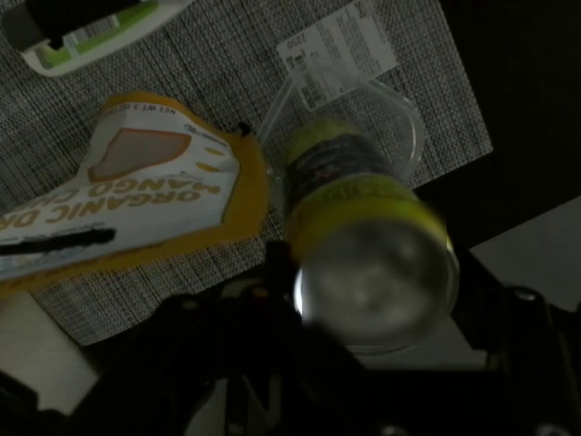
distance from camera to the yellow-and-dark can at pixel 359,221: 138mm
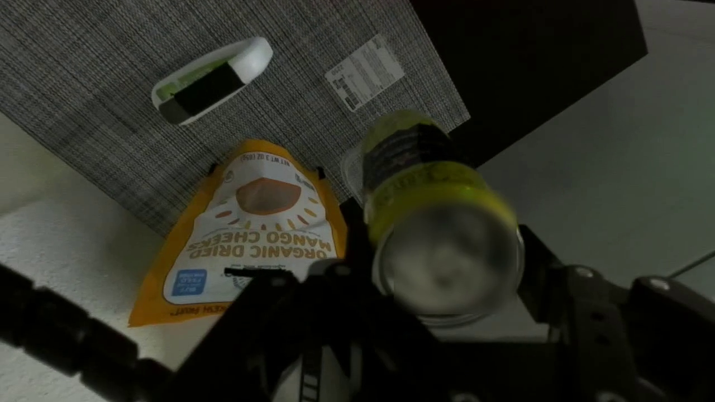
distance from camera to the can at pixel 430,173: 149mm
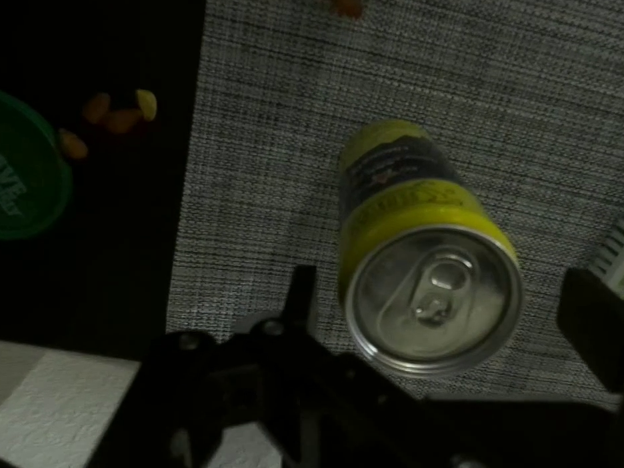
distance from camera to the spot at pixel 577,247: 287mm
